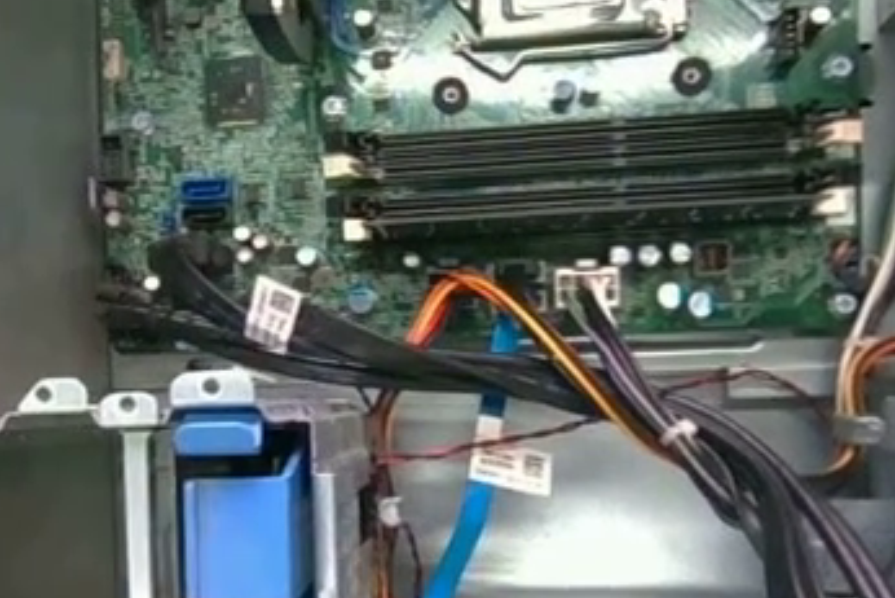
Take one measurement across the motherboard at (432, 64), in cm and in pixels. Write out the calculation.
Physical size ≈ 24.7 cm
Edges: (102, 64), (862, 64)
Size in pixels = 862 - 102 = 760 px
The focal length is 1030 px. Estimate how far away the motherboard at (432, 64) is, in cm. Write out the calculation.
Distance = focal length × physical size / size in pixels = 1030 × 24.7 / 760 = 33.5 cm
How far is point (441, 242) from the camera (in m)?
0.34
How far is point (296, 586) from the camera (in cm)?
21.3
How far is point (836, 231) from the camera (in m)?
0.32
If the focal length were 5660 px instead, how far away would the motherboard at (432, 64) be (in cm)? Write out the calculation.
Distance = focal length × physical size / size in pixels = 5660 × 24.7 / 760 = 183.9 cm
